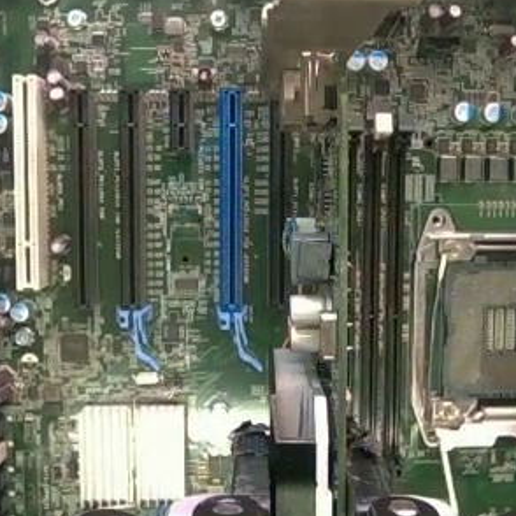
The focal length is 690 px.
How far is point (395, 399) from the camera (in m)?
0.296
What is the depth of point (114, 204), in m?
0.288
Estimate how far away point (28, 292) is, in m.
0.287
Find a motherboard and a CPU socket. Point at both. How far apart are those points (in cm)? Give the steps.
Motherboard: at (481, 183), depth ≈ 29.2 cm
CPU socket: at (501, 297), depth ≈ 29.5 cm
Difference in the image plane ≈ 4.9 cm
Depth difference = 29.5 − 29.2 = 0.3 cm
Distance = √(difference in the image plane² + depth difference²) = √(4.9² + 0.3²) = 4.9 cm
